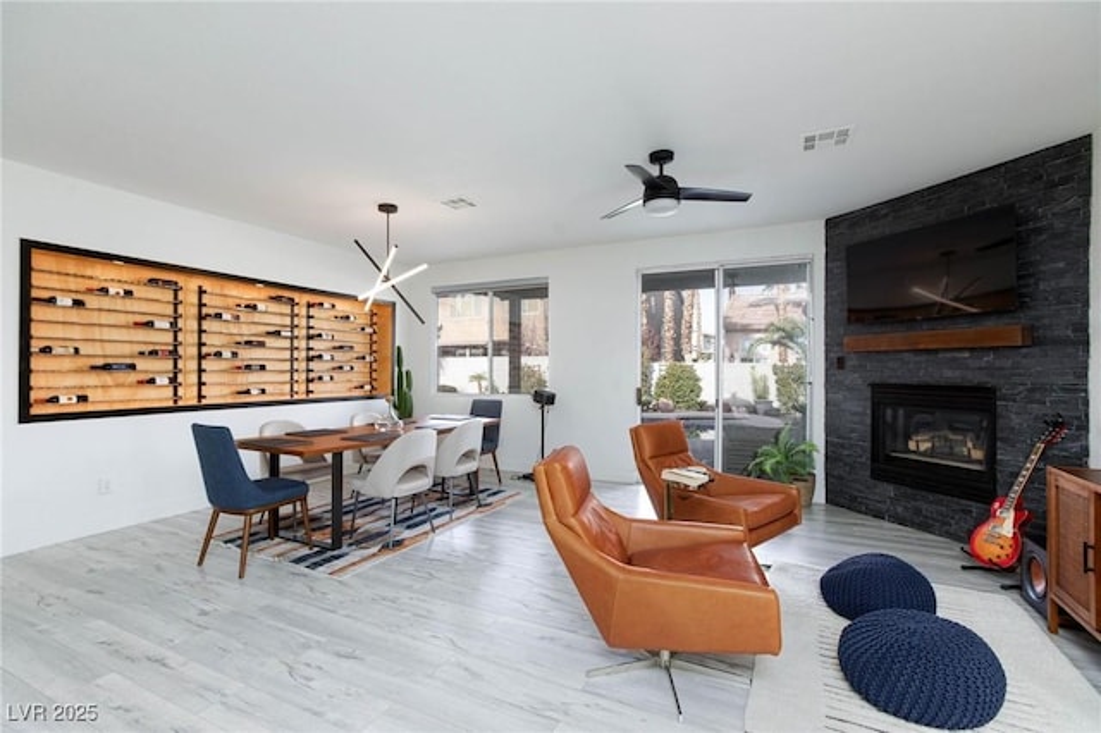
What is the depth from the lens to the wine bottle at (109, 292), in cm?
419.9
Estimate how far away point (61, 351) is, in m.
3.898
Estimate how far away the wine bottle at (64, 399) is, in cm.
392.6
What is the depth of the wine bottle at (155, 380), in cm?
452.7
